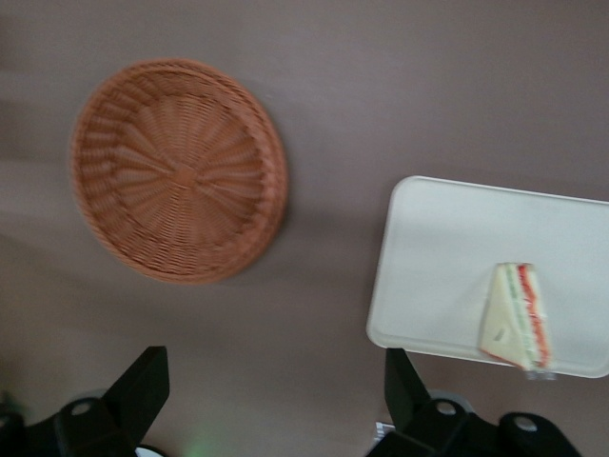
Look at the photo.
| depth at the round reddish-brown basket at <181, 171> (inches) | 20.4 |
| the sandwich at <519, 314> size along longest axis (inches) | 5.5 |
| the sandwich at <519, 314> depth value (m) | 0.509 |
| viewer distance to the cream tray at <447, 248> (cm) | 53.3 |
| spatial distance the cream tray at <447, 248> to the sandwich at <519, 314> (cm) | 13.1 |
